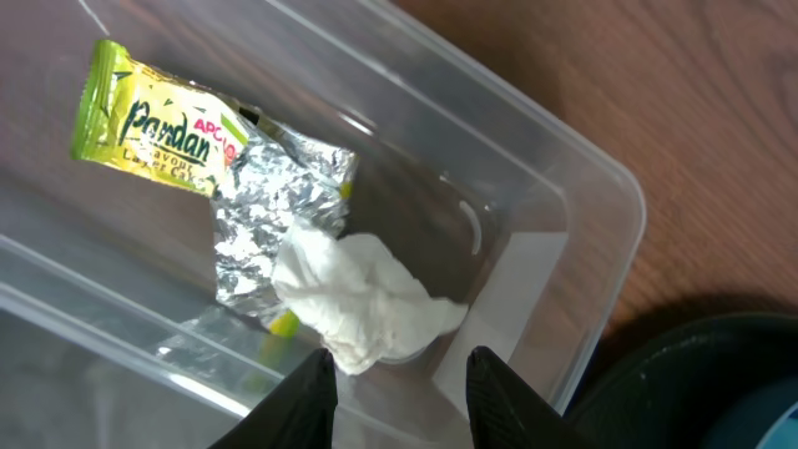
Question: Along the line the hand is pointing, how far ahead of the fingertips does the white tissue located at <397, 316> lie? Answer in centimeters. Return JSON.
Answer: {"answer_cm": 8.3}

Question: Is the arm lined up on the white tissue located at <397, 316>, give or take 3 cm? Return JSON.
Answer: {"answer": false}

